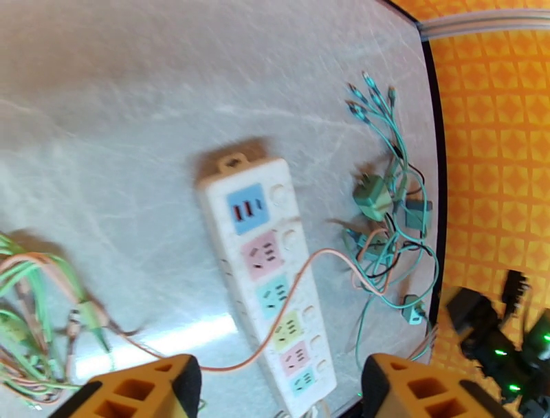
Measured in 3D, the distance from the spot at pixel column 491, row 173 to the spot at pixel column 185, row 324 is 615 millimeters.
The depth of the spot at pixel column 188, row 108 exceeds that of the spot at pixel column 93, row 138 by 42 millimeters.
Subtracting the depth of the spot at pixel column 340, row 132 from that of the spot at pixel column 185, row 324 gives -88 millimeters.
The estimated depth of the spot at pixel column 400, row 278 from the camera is 447 millimeters.
